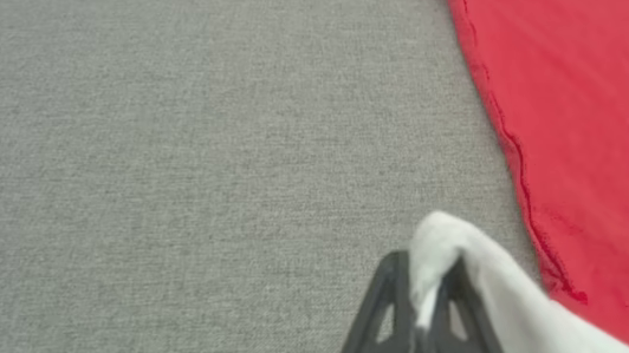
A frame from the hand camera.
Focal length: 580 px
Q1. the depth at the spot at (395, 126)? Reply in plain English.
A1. Looks like 252 millimetres.

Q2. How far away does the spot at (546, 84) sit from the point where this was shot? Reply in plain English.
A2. Around 262 millimetres.

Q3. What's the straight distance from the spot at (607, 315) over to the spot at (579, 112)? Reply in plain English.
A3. Somewhere around 109 millimetres.

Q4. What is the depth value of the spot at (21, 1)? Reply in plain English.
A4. That's 363 millimetres.

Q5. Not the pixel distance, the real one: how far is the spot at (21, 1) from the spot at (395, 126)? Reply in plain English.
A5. Estimated: 242 millimetres.

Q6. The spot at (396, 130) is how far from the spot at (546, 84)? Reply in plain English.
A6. About 78 millimetres.

